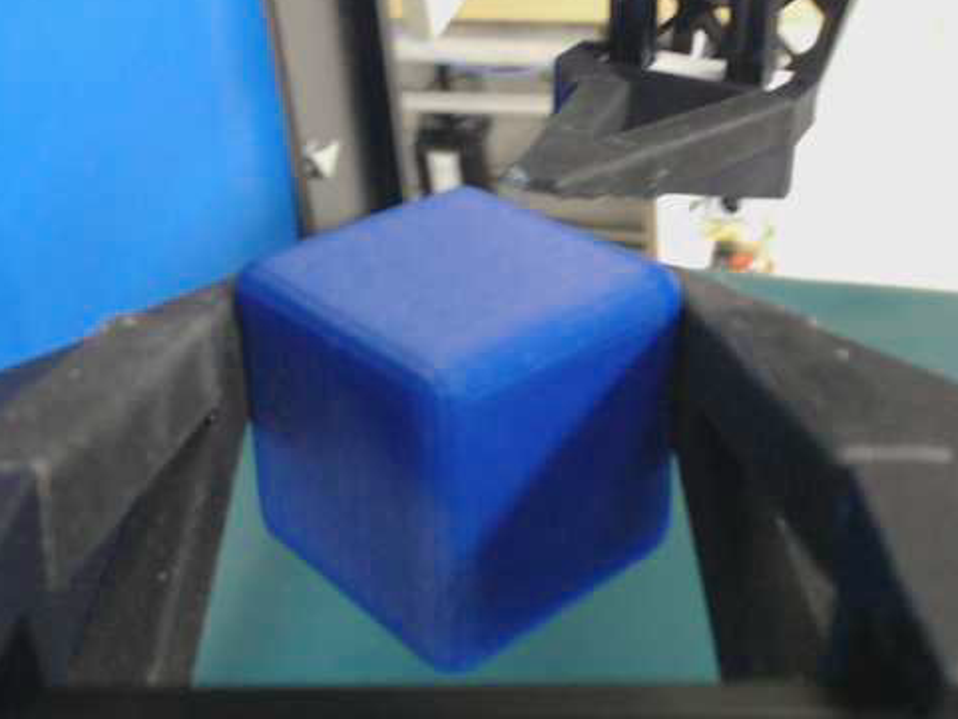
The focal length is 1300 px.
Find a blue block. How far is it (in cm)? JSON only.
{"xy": [459, 355], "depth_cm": 12.8}
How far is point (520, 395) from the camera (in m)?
0.130
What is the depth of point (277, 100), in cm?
73.0
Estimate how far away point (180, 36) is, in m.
0.632
